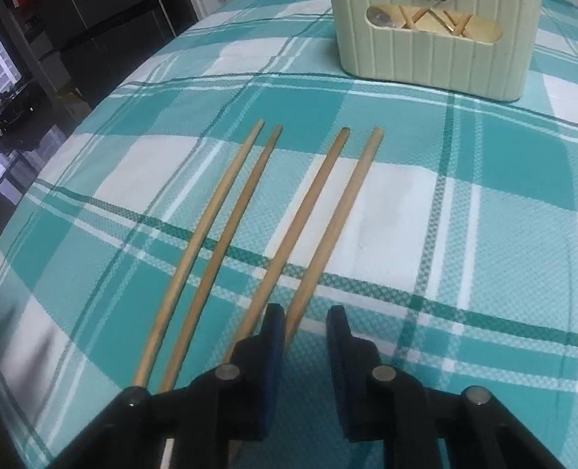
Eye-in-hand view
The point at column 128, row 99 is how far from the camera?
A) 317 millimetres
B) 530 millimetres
A)
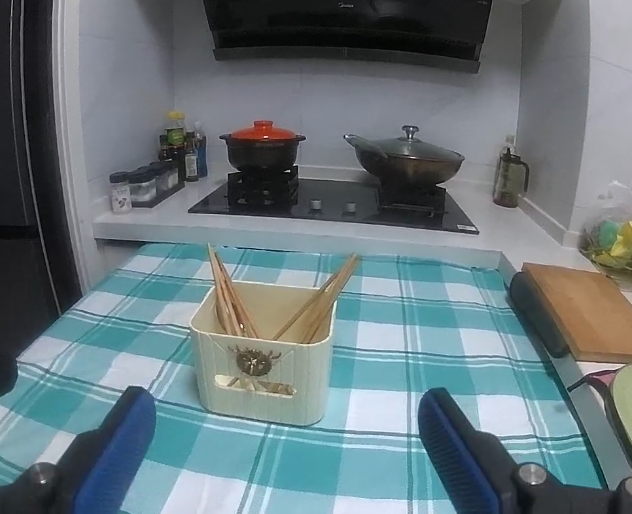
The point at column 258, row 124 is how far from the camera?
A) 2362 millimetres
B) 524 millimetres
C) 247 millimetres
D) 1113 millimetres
D)
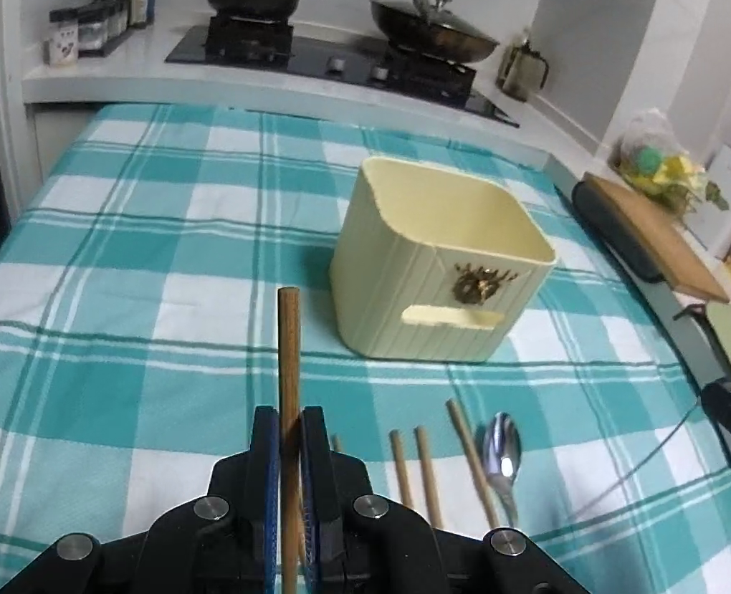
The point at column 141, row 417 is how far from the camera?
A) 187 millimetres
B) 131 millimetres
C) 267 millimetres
C)
